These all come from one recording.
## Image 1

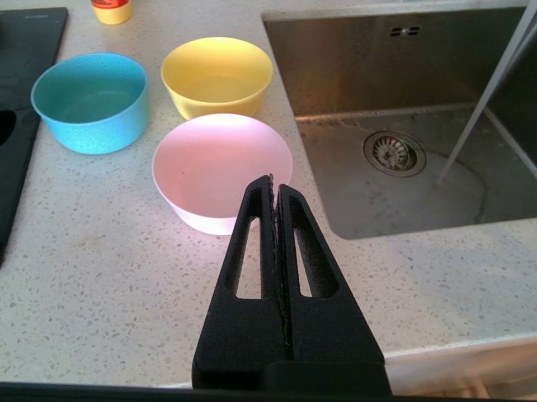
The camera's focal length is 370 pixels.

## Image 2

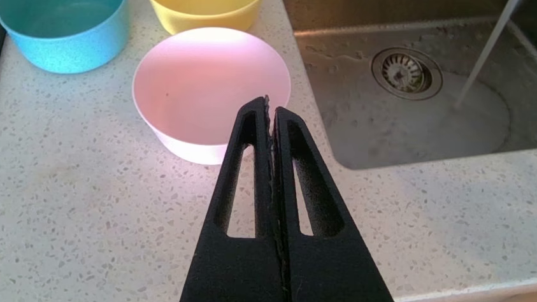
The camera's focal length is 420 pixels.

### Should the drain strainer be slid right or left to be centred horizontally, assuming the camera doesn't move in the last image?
left

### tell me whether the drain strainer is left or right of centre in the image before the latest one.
right

